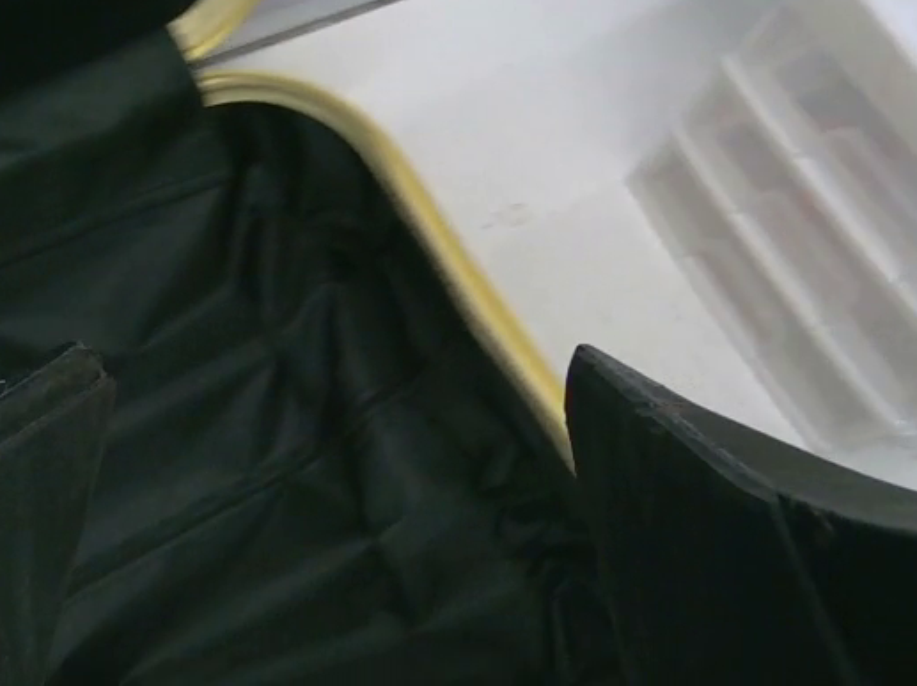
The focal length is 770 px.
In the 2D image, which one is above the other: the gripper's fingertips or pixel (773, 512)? the gripper's fingertips
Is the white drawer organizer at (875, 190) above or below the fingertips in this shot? above
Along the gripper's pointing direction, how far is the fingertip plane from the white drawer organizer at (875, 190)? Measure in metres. 0.213m
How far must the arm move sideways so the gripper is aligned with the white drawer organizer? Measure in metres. right by 0.281m
